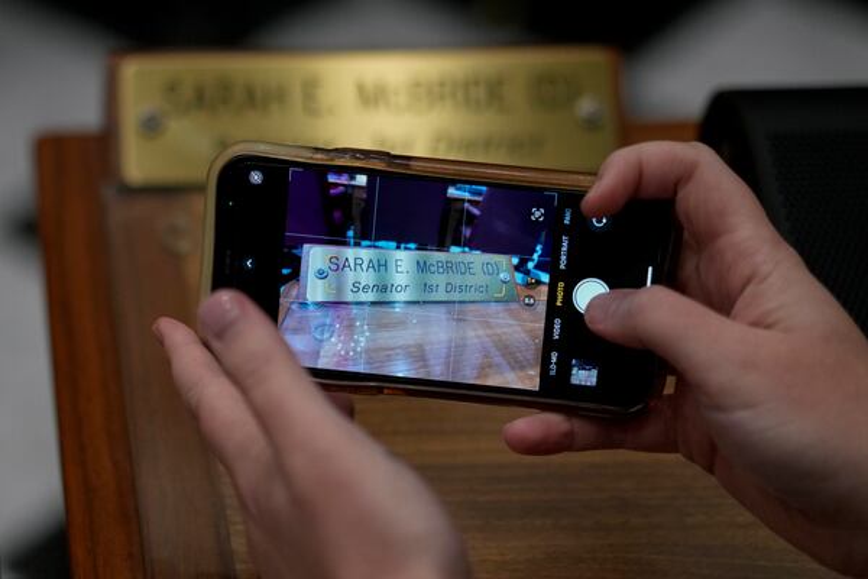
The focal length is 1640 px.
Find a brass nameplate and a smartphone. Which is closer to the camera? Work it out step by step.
Brass nameplate: pixel (368, 107), depth: about 71.2 cm
Smartphone: pixel (437, 274), depth: about 55.6 cm
Comparison: 55.6 < 71.2
Answer: smartphone
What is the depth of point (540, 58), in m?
0.726
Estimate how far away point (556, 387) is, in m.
0.560
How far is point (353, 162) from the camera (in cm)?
54.9
